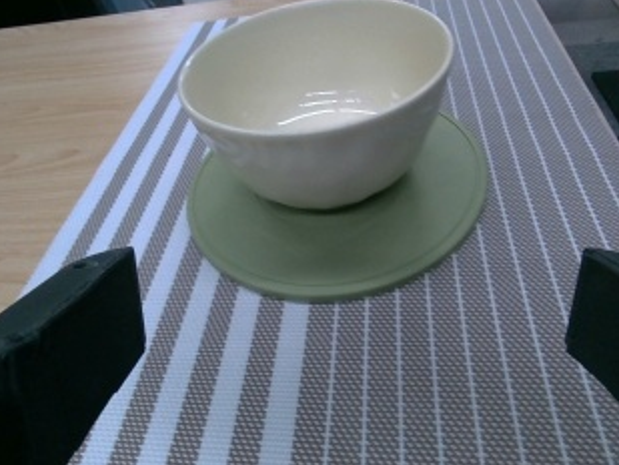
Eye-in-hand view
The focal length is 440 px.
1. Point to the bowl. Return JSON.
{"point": [319, 93]}
